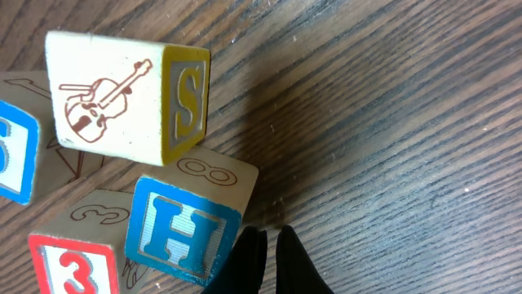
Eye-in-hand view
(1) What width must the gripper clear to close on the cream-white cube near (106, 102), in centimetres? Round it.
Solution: The cream-white cube near (106, 102): about 3 cm.
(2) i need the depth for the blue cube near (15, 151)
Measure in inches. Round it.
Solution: I'd say 3 in.
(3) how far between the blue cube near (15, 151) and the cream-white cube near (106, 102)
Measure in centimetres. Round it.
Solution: Estimated: 3 cm.
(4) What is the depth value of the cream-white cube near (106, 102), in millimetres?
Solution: 64 mm from the camera.
